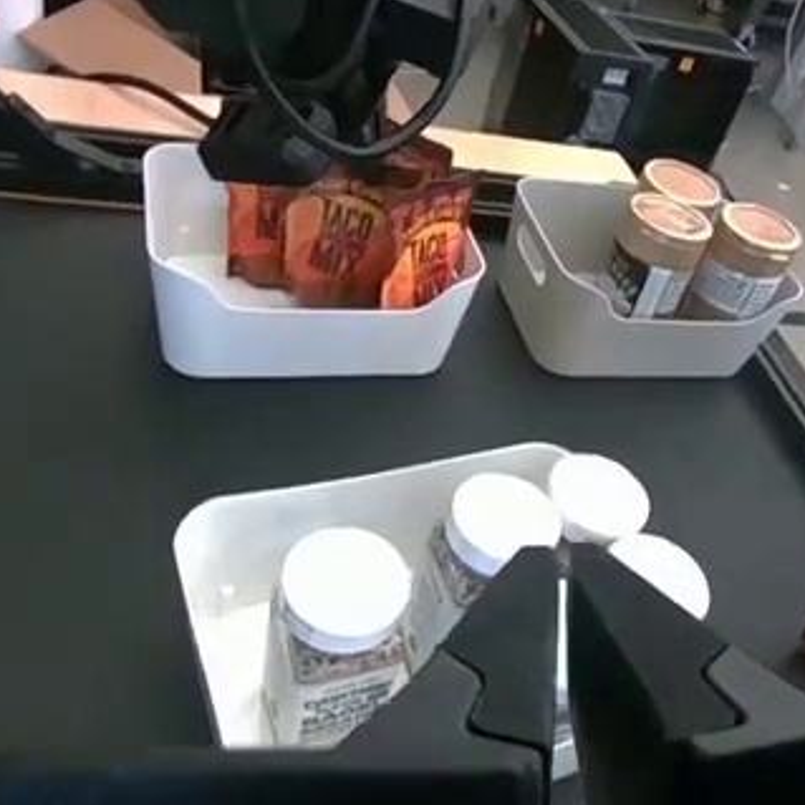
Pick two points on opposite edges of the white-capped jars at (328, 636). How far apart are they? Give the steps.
Real size ≈ 4.7 cm
Edges: (271, 635), (403, 639)
Size in pixels = √((403 − 271)² + (639 − 635)²) = 132 px
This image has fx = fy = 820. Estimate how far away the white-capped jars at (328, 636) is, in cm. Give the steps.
Depth = focal length × real size ÷ size in pixels = 820 × 4.7 ÷ 132 = 29.2 cm
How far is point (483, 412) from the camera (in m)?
0.532
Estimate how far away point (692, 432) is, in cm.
56.7
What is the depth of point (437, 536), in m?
0.335
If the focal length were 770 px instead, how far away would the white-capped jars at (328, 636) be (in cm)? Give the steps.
Depth = focal length × real size ÷ size in pixels = 770 × 4.7 ÷ 132 = 27.4 cm
